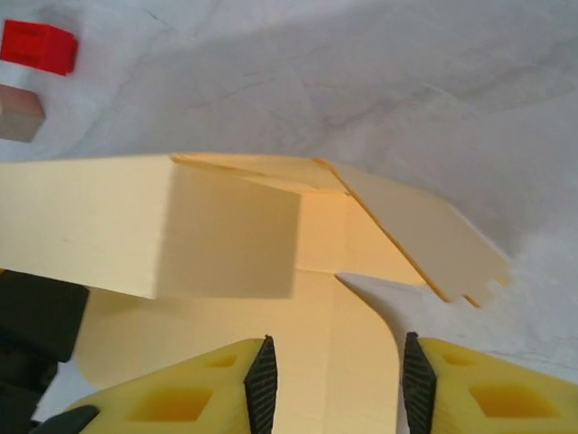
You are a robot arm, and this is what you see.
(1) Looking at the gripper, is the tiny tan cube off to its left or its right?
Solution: left
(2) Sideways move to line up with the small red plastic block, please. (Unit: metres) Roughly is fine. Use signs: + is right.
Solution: -0.21
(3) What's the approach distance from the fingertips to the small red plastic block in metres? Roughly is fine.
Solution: 0.25
